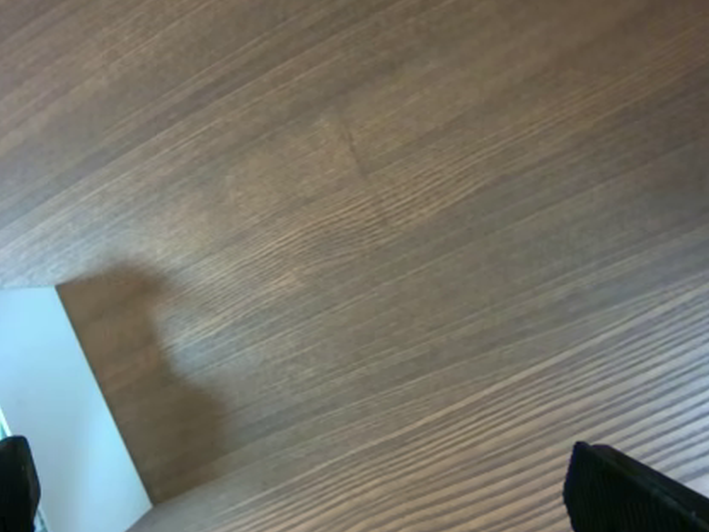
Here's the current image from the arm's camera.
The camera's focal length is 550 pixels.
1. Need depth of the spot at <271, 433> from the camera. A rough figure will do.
0.39 meters
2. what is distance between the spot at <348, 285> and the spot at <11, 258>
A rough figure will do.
0.27 meters
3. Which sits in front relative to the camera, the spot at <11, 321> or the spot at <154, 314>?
the spot at <11, 321>
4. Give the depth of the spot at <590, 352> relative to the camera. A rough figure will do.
0.37 meters
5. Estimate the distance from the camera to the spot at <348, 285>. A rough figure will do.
0.39 meters
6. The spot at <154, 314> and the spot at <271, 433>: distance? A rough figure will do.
0.12 meters
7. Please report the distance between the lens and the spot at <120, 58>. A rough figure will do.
0.41 meters
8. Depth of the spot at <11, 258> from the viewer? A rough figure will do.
0.42 meters
